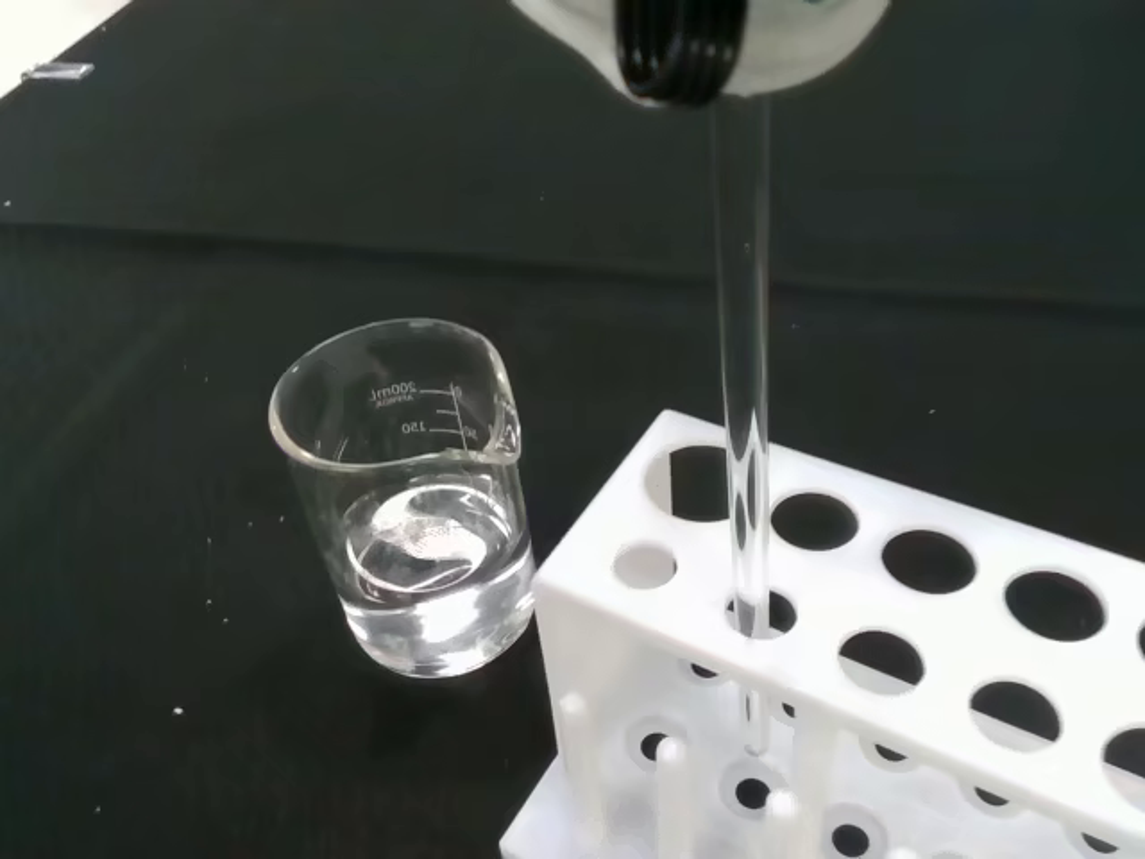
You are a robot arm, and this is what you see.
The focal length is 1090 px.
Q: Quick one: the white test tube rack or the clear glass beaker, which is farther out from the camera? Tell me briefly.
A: The clear glass beaker is further away.
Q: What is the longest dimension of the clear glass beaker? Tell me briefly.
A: around 113 millimetres
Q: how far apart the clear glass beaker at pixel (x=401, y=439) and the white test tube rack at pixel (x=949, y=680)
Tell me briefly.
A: Roughly 193 millimetres in a straight line.
